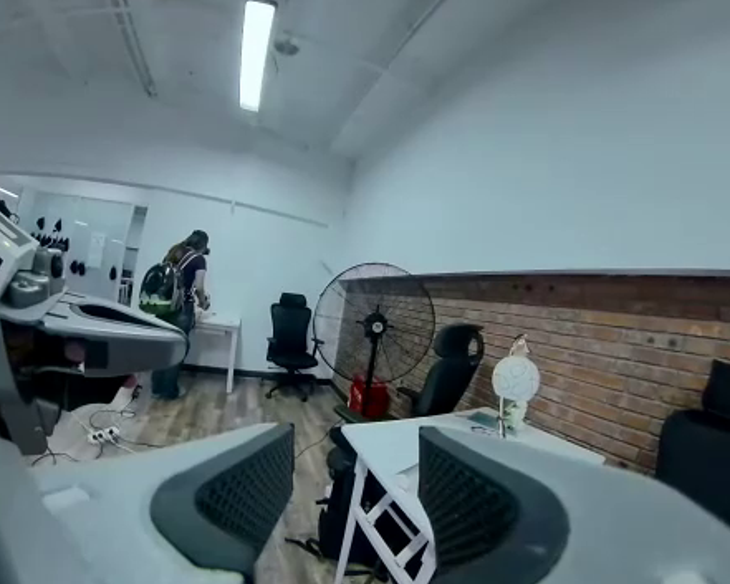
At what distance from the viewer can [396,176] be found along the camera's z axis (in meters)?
2.214

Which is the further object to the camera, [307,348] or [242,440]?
[307,348]

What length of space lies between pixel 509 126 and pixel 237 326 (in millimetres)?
2853

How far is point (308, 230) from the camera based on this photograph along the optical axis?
318.4cm

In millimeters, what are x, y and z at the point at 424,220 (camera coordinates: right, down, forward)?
(424, -509, 1744)

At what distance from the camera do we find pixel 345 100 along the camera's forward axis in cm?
221.9

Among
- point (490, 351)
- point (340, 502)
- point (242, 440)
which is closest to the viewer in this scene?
point (242, 440)

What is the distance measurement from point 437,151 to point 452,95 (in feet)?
1.554

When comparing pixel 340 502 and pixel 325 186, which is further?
pixel 325 186

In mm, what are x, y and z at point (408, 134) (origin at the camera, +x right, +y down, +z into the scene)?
(399, -1447, 2103)

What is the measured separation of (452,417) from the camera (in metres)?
0.960

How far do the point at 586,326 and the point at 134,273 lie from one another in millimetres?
3878

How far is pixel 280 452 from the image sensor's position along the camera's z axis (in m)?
0.081

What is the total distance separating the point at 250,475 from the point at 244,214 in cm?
328.4

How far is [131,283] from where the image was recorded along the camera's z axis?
2287 millimetres

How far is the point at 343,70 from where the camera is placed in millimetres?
1829

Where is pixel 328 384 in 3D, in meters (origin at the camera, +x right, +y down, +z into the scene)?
(-0.485, 1.238, 3.207)

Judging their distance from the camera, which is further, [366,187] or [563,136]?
[366,187]

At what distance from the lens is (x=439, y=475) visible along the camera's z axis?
0.254ft

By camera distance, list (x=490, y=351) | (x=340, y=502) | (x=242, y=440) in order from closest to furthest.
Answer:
(x=242, y=440)
(x=340, y=502)
(x=490, y=351)

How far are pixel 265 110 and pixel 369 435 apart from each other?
10.597 feet

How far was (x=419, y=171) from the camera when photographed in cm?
188.1

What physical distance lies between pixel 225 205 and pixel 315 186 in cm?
116.7
